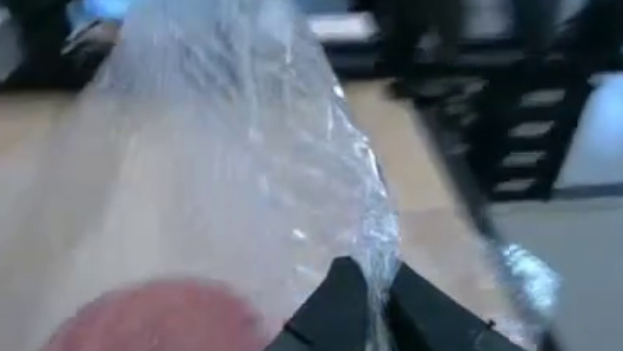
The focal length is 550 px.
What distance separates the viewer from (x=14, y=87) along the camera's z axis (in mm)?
553

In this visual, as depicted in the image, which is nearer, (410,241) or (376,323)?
(376,323)

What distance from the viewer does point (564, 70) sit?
0.613 meters

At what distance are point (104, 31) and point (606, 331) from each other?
1.250 meters

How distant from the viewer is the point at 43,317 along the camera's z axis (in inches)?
13.55

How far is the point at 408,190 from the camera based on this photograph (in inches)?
17.77

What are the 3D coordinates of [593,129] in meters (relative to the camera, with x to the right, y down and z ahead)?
(1.039, -0.168, 1.991)

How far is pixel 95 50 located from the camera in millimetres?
569

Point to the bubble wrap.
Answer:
(369, 260)

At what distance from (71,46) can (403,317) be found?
0.560 m

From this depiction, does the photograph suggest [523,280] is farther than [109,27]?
No

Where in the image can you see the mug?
(141, 339)

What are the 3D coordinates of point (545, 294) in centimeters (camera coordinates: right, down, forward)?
(15.9, 8.0, 36.4)

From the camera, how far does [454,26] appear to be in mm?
176

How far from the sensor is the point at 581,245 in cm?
149.4

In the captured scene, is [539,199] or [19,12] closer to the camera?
[19,12]

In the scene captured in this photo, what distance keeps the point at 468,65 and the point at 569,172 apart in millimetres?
1354

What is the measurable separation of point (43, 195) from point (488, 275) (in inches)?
13.63

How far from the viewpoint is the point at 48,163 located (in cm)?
47.1
